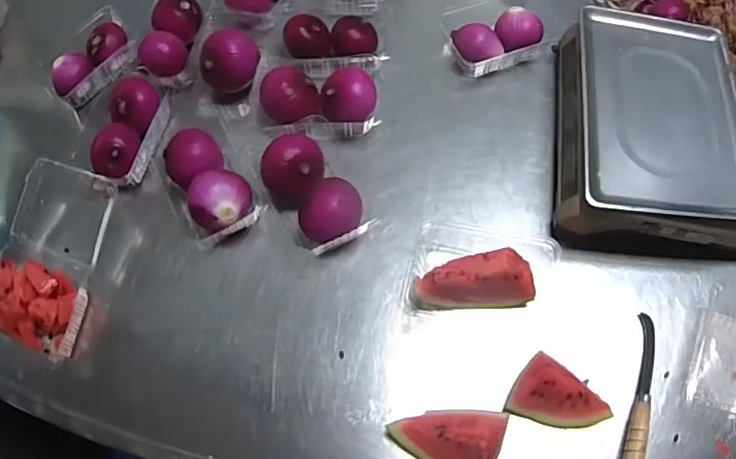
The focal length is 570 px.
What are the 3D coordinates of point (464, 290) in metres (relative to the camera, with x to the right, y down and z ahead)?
(0.109, 0.073, 0.657)

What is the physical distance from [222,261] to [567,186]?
467 mm

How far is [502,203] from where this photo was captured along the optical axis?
0.76m

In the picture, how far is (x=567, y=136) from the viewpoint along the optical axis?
2.374 ft

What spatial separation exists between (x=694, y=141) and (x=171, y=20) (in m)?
0.81

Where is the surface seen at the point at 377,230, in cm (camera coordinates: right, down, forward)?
(1.2, 0.1, 75.0)

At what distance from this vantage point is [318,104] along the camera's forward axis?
2.576 ft

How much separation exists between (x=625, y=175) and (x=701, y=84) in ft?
0.71

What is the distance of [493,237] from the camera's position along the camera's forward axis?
0.73 meters

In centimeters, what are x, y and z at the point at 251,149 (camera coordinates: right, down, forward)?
(-15.6, -10.1, 74.3)

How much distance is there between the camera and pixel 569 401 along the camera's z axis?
0.60 meters

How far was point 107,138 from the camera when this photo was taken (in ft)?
2.47

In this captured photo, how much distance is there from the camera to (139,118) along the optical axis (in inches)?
29.98

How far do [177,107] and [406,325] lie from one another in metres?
0.47

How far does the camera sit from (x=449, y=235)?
74.1 centimetres

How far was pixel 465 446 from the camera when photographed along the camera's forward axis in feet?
1.87
